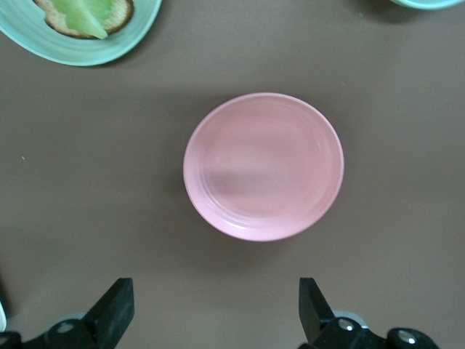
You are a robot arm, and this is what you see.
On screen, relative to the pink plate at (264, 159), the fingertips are lower.
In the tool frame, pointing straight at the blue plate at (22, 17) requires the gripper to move up.
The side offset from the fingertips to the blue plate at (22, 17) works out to 21.0 cm left.
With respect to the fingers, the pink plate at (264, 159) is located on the right.
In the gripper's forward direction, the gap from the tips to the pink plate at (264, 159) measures 20.7 cm.
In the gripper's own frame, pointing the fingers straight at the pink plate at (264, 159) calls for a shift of 4.8 cm right and 6.8 cm up.
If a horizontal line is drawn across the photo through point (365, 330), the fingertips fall above it.
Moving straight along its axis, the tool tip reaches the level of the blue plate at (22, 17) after 14.5 cm.
